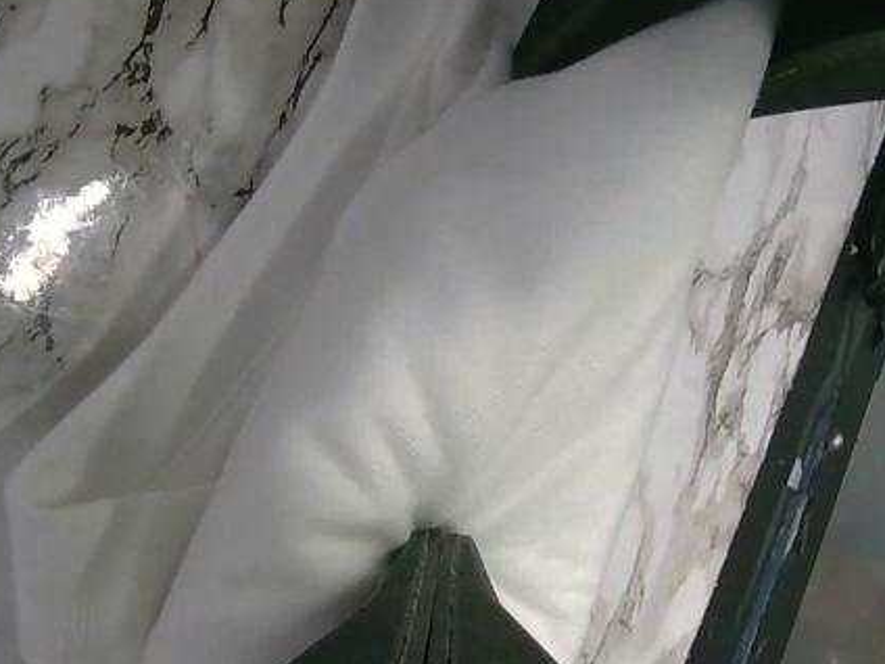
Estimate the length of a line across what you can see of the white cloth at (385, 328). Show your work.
Actual span ≈ 8.1 cm
Edges: (201, 270), (653, 413)
Apparent span = √((653 - 201)² + (413 - 270)²) = 474 px
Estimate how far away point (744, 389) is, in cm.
33.6
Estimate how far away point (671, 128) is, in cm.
13.0
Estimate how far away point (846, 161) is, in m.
0.389
